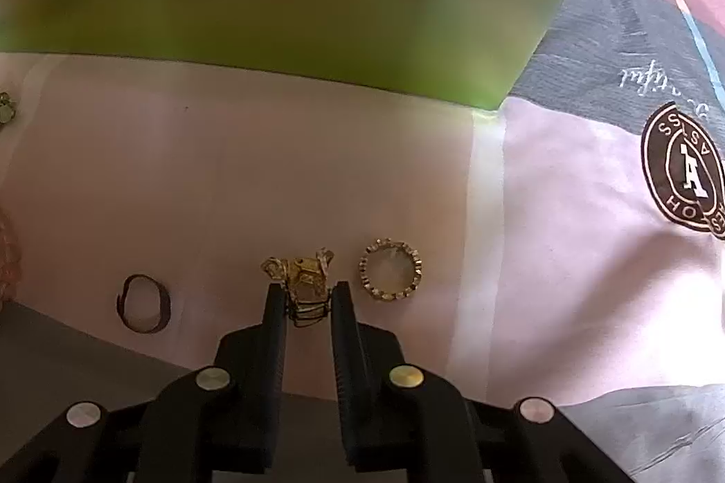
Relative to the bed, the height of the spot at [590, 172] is 0 mm.
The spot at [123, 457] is 64 mm above the bed.
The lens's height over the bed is 140 mm.
